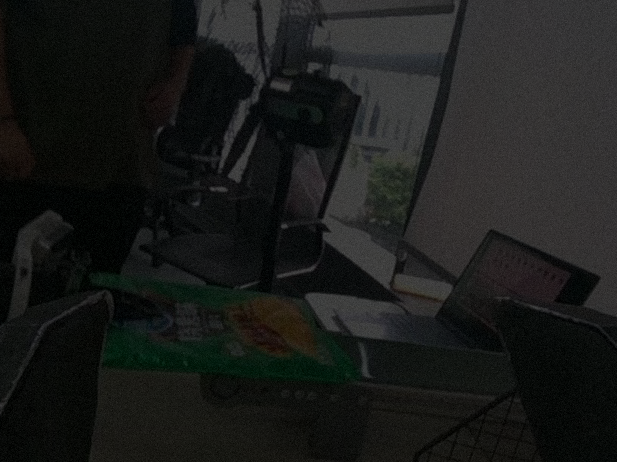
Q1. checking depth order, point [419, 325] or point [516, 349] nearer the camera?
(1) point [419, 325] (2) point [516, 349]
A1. 2

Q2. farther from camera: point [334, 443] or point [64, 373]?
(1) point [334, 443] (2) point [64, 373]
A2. 1

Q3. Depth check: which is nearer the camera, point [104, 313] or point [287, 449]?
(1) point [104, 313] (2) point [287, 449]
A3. 1

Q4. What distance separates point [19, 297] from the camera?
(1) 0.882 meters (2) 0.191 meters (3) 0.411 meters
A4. 3

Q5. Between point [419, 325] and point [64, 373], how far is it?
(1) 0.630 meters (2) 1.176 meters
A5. 2

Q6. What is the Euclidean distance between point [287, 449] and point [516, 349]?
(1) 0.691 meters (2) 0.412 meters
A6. 2

